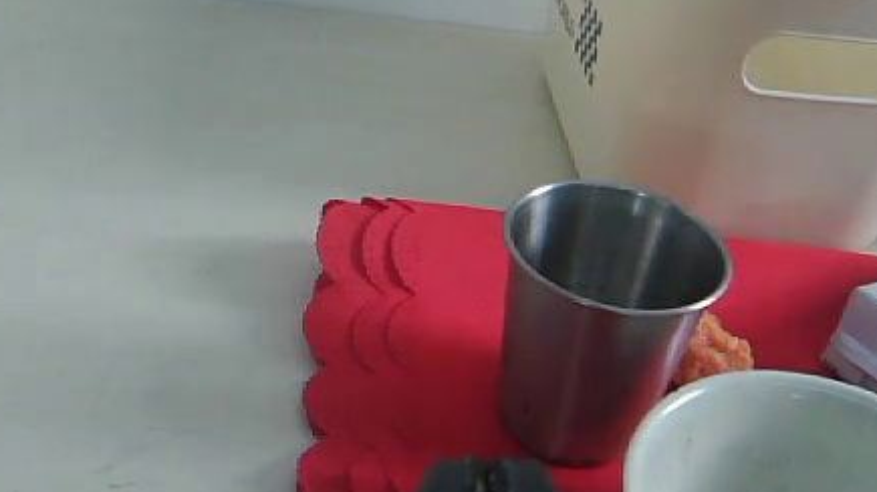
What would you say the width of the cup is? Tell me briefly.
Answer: Around 6.0 centimetres, I'd say.
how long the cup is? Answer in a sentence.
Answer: It comes to about 9.5 centimetres.
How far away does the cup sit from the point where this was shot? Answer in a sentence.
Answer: The depth is 29.6 centimetres.
